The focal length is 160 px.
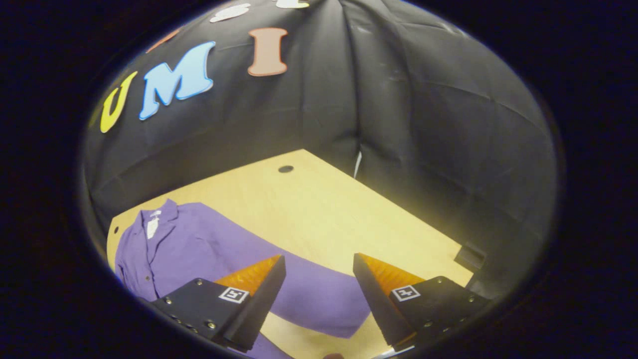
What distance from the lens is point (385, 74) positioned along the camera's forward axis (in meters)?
0.45

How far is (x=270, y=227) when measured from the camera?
12.43 inches

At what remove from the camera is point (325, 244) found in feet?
0.91

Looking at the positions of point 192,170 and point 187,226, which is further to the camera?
point 192,170

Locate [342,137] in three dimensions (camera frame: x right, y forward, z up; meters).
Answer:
(0.102, 0.696, 0.237)

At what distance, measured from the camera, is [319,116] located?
610 millimetres

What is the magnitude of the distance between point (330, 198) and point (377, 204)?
0.12 meters

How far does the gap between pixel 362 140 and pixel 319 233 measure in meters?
0.56

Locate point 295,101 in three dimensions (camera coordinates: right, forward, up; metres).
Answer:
(-0.096, 0.548, 0.365)

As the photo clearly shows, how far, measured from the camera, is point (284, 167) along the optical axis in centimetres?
54.6

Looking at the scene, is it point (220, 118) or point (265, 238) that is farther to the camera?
point (220, 118)

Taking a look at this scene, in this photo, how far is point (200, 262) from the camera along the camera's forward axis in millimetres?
209

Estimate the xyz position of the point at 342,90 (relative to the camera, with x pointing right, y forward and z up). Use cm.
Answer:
(9.6, 58.6, 46.0)

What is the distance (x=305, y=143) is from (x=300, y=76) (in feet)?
1.07

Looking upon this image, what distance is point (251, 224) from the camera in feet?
1.06

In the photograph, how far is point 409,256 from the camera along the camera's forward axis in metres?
0.23

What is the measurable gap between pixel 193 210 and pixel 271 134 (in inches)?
16.57

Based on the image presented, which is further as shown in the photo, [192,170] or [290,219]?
[192,170]

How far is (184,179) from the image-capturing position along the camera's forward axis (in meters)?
0.47

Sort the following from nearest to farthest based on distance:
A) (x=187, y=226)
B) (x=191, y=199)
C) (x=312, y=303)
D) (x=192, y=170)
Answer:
(x=312, y=303) → (x=187, y=226) → (x=191, y=199) → (x=192, y=170)

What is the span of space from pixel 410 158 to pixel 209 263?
714 mm

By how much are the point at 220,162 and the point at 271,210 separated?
1.167 feet

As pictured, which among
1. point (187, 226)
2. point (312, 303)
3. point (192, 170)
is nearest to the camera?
point (312, 303)
